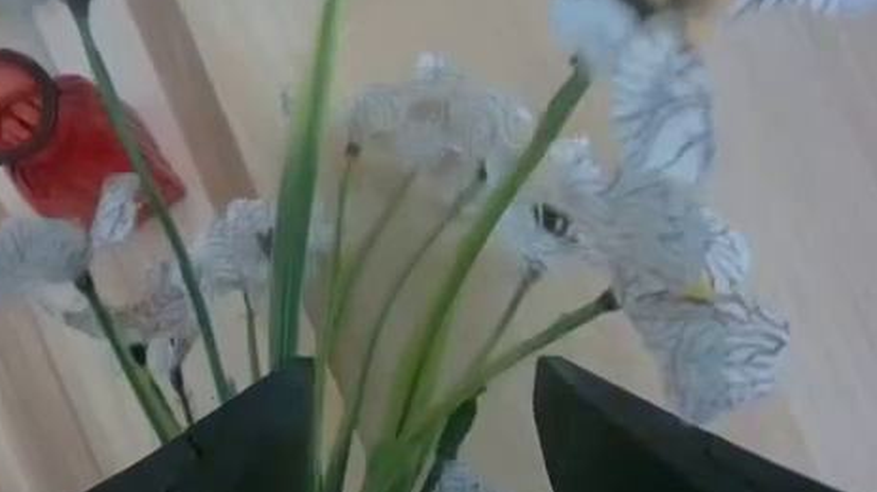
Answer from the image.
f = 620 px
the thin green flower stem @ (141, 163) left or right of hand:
left
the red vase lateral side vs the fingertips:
left
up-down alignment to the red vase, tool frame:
up 0.03 m
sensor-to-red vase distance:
0.19 m
